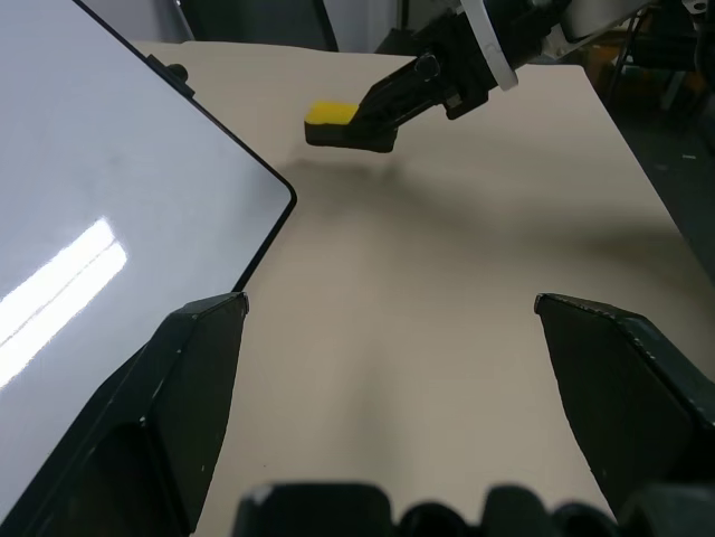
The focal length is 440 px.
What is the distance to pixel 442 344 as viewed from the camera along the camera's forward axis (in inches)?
9.38

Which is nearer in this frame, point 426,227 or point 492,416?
point 492,416

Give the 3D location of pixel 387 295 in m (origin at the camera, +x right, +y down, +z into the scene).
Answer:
(0.017, 0.015, 0.268)

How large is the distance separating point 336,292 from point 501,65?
16.7cm

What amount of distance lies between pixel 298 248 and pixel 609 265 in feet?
0.694

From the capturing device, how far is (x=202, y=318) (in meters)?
0.076

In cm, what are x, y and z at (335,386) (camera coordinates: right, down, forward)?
(-1.2, 5.8, 21.8)

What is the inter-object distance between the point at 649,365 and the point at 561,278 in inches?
9.16

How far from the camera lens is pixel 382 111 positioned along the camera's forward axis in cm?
28.9

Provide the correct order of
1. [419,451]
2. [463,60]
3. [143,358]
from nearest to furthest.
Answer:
[143,358]
[419,451]
[463,60]

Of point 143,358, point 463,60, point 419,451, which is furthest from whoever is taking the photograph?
point 463,60

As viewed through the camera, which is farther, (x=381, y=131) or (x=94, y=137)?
(x=381, y=131)

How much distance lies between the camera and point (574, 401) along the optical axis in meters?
0.084

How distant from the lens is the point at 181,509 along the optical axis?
0.218ft

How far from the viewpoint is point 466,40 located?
10.08 inches

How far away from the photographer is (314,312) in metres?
0.257

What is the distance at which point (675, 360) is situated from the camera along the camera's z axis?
6.7 cm

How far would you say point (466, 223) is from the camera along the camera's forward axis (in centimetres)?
32.7

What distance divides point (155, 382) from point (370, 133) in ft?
0.896

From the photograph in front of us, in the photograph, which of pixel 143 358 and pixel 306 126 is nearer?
pixel 143 358

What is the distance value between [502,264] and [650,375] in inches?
9.18

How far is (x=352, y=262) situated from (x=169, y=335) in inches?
8.78

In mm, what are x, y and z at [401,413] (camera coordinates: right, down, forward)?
(20, 67, 206)
